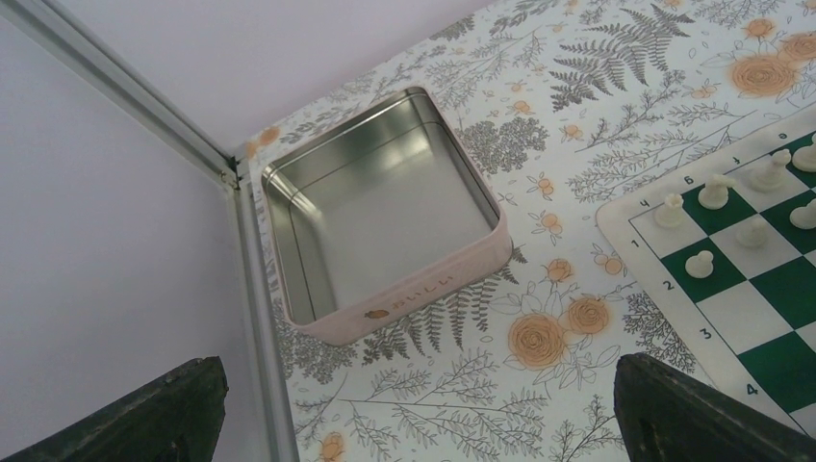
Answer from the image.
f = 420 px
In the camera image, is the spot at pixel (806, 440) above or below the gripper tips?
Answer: below
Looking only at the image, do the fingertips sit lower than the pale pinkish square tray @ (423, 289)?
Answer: yes
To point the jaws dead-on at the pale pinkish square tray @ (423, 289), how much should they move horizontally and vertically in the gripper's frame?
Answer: right by 0.6 centimetres and down by 10.3 centimetres
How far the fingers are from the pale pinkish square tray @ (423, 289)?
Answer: 22.3 centimetres
